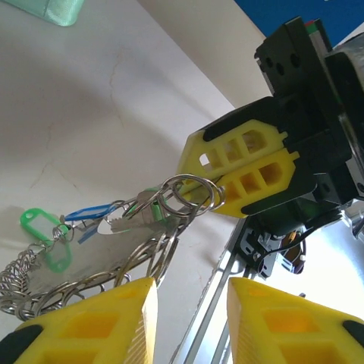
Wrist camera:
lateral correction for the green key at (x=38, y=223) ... Left
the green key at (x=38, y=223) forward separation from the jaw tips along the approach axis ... 0.161 metres
